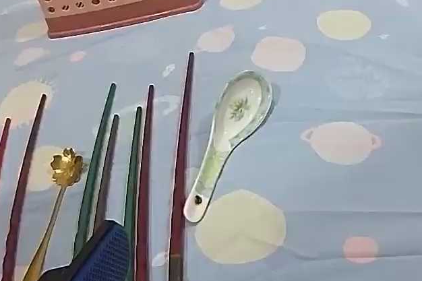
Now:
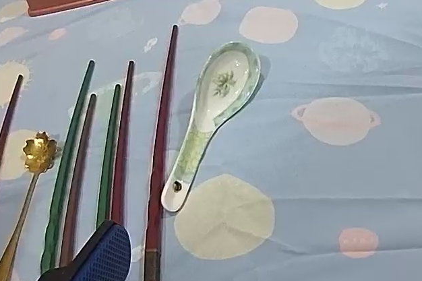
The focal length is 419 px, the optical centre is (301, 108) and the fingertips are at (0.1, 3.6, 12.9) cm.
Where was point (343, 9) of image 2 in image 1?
[348, 40]
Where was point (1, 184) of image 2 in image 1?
[29, 196]
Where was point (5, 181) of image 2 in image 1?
[32, 193]
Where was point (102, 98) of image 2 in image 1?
[125, 118]
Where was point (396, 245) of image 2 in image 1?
[396, 252]
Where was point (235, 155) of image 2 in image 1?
[250, 173]
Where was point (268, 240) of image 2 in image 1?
[281, 247]
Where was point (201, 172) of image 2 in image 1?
[220, 187]
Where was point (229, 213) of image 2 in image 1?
[246, 223]
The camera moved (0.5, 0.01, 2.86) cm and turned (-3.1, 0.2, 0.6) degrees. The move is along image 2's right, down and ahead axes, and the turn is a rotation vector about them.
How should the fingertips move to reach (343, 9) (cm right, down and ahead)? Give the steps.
In image 1: (348, 40)
Lens distortion: small
With the camera's turn undone = (348, 40) rotated by (3.1, -0.2, -0.6) degrees = (346, 16)
Disparity in y = 16 − 9 = 7 px, too small to triangulate
Depth ≈ 34.9 cm
Right of the camera ≈ 3.5 cm
Down from the camera ≈ -8.4 cm
From the fingertips = (right, down, depth) − fingertips = (3.5, -8.4, 34.9) − (0.1, 3.6, 12.9) = (3.4, -12.0, 22.0) cm
Between the fingers? no
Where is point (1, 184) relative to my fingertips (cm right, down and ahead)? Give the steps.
In image 1: (29, 196)
Lens distortion: too large to triangulate
Depth ≈ 22.7 cm
Right of the camera ≈ -20.3 cm
Down from the camera ≈ 5.2 cm
From the fingertips = (right, down, depth) − fingertips = (-20.3, 5.2, 22.7) − (0.1, 3.6, 12.9) = (-20.4, 1.6, 9.8) cm
Between the fingers? no
